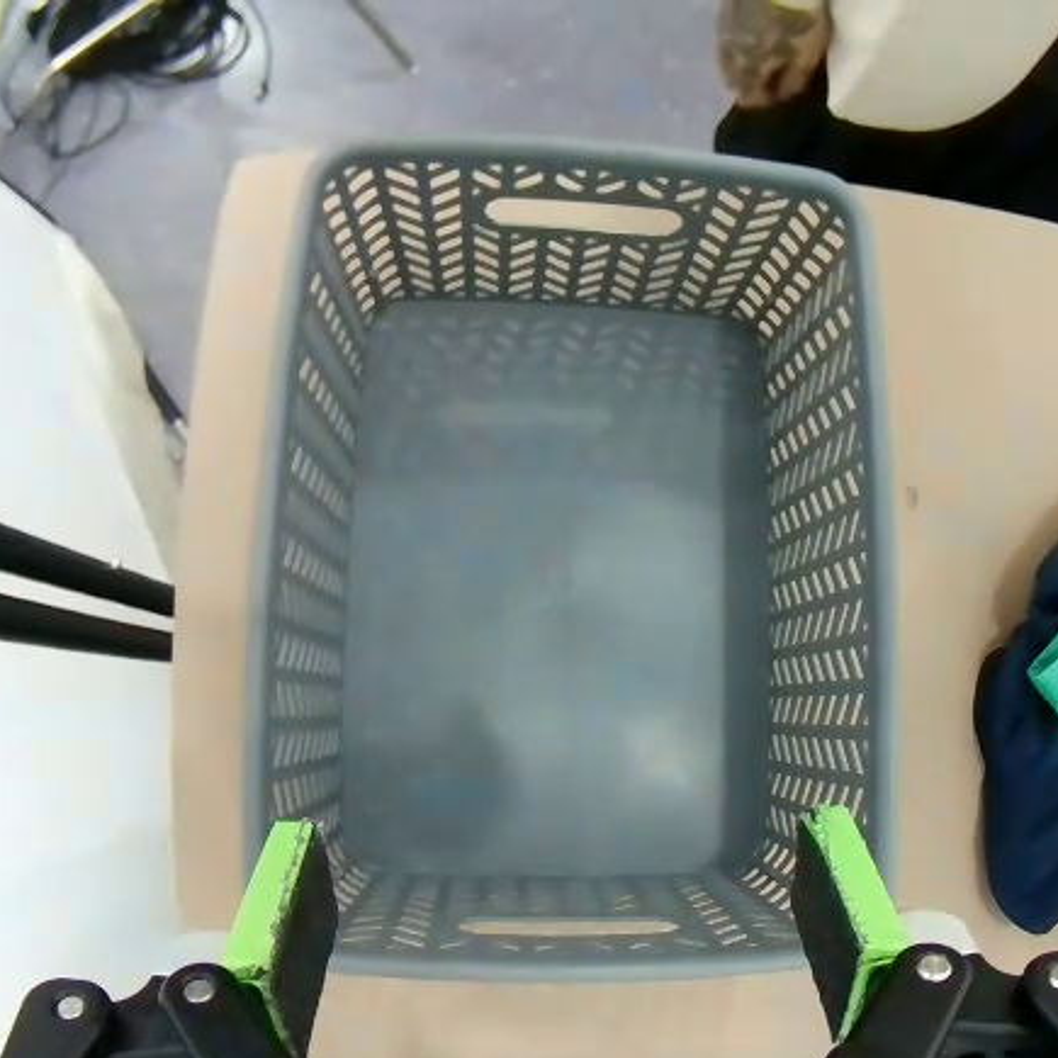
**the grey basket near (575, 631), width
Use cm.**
Around 22.3 centimeters, I'd say.

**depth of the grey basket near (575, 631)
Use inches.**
Approximately 16.3 inches.

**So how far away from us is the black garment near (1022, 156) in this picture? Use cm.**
The depth is 60.4 centimeters.

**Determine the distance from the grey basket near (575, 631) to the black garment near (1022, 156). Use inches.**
Approximately 21.4 inches.

